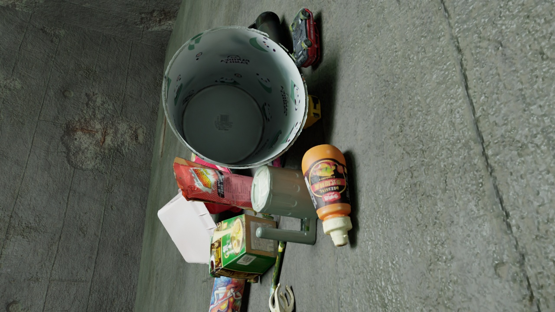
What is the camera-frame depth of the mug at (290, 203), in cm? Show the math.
Edges: (284, 168), (284, 241)
Physical size parallel to the image plane ≈ 12.2 cm
Apparent size = 241 - 168 = 73 px
Focal length ≈ 400 px
Distance = focal length · physical size / apparent size = 400 · 12.2 / 73 = 66.8 cm
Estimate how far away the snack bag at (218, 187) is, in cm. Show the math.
Edges: (174, 175), (250, 196)
Physical size parallel to the image plane ≈ 15.9 cm
Apparent size = √((250 - 174)² + (196 - 175)²) = 79 px
Distance = focal length · physical size / apparent size = 400 · 15.9 / 79 = 80.5 cm
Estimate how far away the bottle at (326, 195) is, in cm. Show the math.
Edges: (315, 146), (347, 243)
Physical size parallel to the image plane ≈ 15.1 cm
Apparent size = √((347 - 315)² + (243 - 146)²) = 102 px
Distance = focal length · physical size / apparent size = 400 · 15.1 / 102 = 59.2 cm
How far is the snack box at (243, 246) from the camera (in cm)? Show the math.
Edges: (210, 246), (277, 246)
Physical size parallel to the image plane ≈ 13.4 cm
Apparent size = 277 - 210 = 67 px
Distance = focal length · physical size / apparent size = 400 · 13.4 / 67 = 80.0 cm
